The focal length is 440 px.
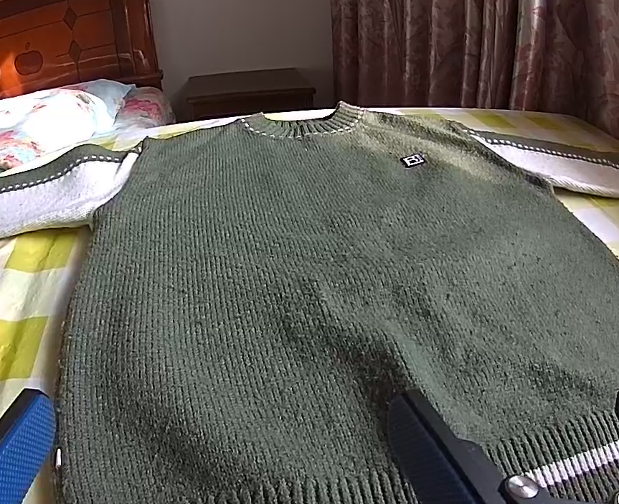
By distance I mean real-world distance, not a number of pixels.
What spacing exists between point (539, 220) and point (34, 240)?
0.44 m

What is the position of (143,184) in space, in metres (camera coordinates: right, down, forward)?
(-0.151, -0.063, 0.382)

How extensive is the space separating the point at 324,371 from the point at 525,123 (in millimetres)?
569

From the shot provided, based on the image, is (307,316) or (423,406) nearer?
(423,406)

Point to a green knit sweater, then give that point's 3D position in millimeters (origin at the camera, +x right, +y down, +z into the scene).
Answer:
[331,282], at (14, 19, 282)

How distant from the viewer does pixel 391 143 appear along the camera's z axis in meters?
0.47

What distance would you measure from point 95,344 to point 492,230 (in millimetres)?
301

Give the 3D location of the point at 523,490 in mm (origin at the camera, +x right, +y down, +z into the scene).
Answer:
(44, 44, 70)

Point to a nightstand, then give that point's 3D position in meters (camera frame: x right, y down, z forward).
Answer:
[248,92], at (-0.206, -0.584, 1.532)

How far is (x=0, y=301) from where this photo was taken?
260mm

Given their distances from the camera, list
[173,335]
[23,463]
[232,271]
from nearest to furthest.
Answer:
[23,463], [173,335], [232,271]

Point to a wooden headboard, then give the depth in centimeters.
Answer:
(15,45), 137.0 centimeters

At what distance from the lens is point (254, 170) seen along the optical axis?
414 mm

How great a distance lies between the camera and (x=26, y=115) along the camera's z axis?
932 millimetres

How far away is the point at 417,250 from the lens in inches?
12.32

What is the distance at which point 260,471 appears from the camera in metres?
0.18

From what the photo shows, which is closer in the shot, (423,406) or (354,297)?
(423,406)

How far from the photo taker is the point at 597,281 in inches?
11.35

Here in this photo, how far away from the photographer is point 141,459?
17.5 centimetres

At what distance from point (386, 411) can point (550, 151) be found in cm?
44.5
